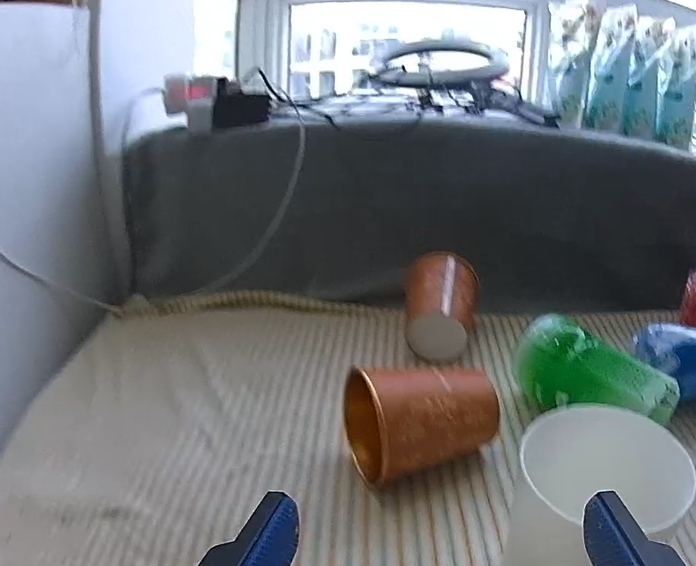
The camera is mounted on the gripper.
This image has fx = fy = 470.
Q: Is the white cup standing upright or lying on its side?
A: Standing upright
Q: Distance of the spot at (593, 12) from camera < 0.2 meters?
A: no
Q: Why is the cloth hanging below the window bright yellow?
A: The cloth below the window is actually dark grey, not bright yellow.
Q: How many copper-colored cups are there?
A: There are two copper-colored cups.
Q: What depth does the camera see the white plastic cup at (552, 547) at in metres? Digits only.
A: 0.139
